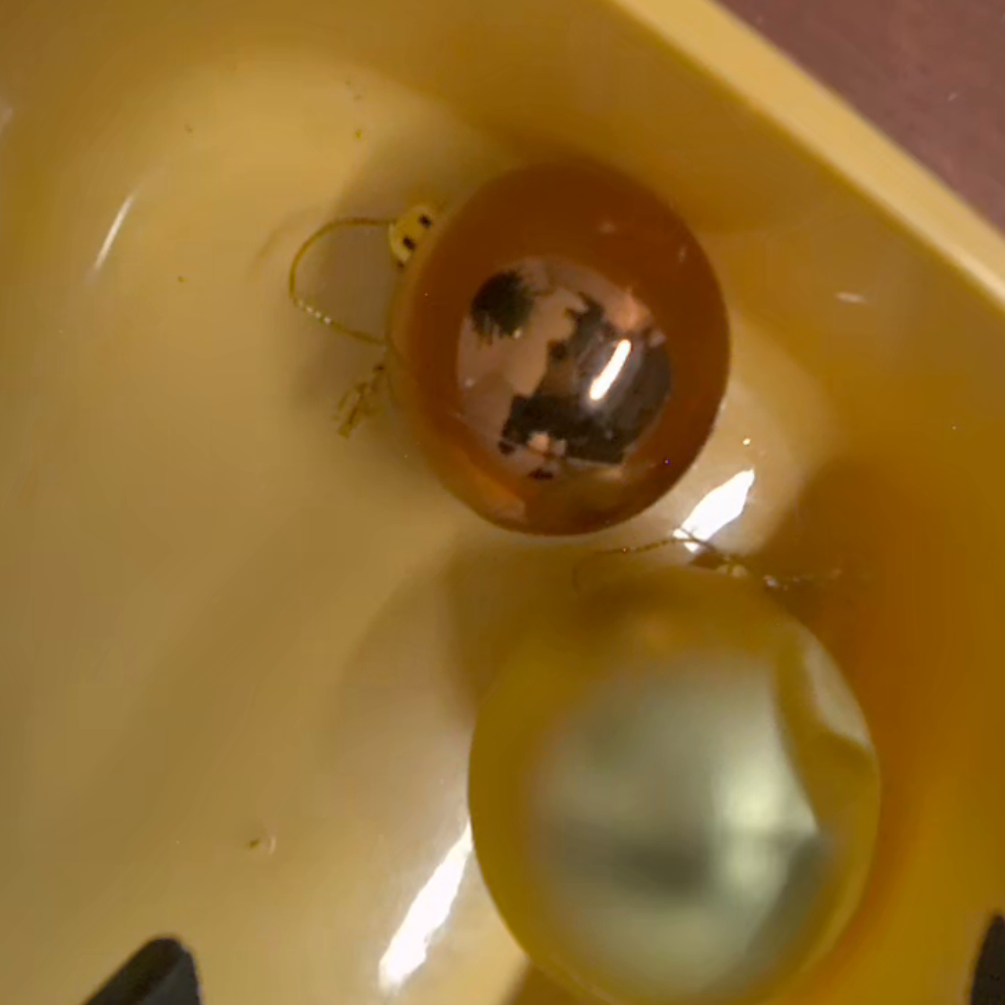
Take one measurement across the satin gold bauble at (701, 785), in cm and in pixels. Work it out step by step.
Actual size ~ 5.5 cm
Edge pixels: (481, 864), (864, 727)
Apparent size = sqrt((864 - 481)**2 + (864 - 727)**2) = 407 px
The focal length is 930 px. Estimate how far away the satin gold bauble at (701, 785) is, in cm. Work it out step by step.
Depth = focal length * actual size / apparent size = 930 * 5.5 / 407 = 12.6 cm
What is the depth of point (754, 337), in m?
0.155
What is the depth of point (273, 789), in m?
0.156
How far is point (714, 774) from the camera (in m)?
0.117
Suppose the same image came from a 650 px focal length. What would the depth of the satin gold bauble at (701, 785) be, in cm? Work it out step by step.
Depth = focal length * actual size / apparent size = 650 * 5.5 / 407 = 8.8 cm
